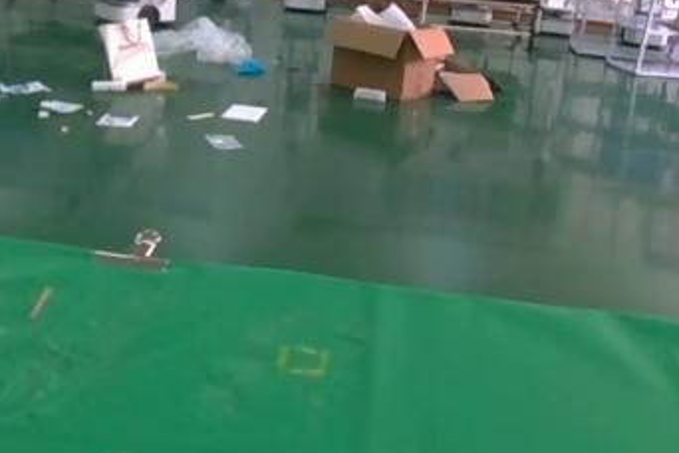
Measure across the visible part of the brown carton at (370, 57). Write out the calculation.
Actual size ≈ 56.2 cm
Endpoints: (335, 53), (435, 66)
Size in the image = √((435 - 335)² + (66 - 53)²) = 101 px
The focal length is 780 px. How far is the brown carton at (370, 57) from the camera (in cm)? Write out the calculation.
Distance = focal length × actual size / size in the image = 780 × 56.2 / 101 = 434.0 cm
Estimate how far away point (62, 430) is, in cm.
52.4
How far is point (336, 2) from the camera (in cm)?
710.2
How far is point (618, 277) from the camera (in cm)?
277.2
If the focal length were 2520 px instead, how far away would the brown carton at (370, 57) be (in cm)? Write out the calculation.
Distance = focal length × actual size / size in the image = 2520 × 56.2 / 101 = 1402.2 cm
